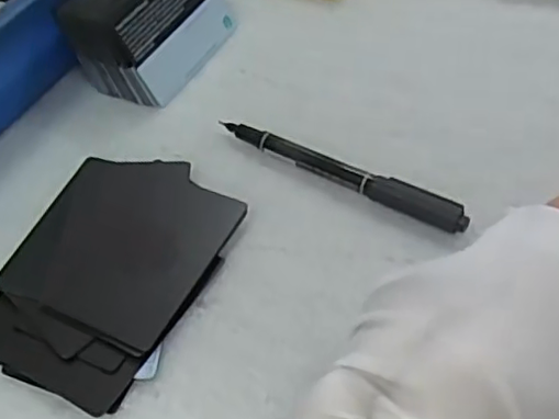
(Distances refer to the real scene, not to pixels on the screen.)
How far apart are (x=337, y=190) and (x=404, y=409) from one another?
14.8cm

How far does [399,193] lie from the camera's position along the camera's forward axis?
0.314 metres

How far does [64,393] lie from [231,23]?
0.247m

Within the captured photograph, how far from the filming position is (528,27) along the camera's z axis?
400mm

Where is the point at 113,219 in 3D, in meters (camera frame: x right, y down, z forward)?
(-0.076, 0.005, 0.312)

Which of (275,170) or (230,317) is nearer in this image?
(230,317)

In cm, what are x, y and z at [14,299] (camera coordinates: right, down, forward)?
(-11.2, 3.8, 28.6)

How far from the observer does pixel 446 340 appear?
196 millimetres

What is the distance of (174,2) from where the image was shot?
0.382 metres

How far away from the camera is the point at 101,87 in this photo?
1.257ft

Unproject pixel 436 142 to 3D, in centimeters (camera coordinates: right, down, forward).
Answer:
(7.9, -3.4, 34.6)

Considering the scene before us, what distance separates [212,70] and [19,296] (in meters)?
0.177

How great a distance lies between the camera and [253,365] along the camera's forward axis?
0.266 meters

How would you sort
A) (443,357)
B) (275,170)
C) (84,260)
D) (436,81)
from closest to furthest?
(443,357) < (84,260) < (275,170) < (436,81)

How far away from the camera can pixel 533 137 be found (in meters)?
0.352

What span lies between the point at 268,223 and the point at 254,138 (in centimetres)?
5.3

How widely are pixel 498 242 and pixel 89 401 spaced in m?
0.161

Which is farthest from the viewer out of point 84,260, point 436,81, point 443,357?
point 436,81

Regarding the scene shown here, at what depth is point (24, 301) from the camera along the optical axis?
285 millimetres

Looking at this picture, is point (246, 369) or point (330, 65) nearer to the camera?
point (246, 369)

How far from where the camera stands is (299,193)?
12.88 inches

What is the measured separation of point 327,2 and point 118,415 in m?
0.286

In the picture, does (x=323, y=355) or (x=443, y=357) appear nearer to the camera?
(x=443, y=357)
